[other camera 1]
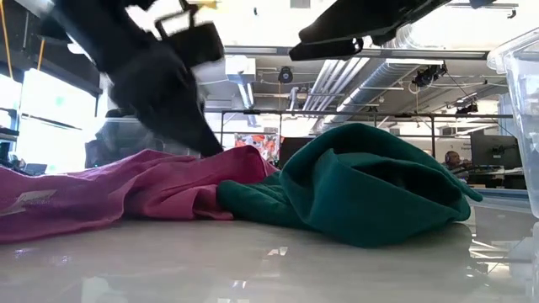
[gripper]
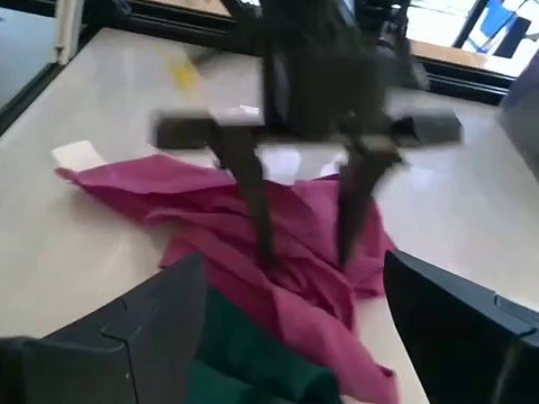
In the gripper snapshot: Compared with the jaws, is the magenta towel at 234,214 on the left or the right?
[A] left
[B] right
[A] left
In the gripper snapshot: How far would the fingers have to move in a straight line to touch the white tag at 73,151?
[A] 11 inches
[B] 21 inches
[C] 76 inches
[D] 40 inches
[A] 11 inches
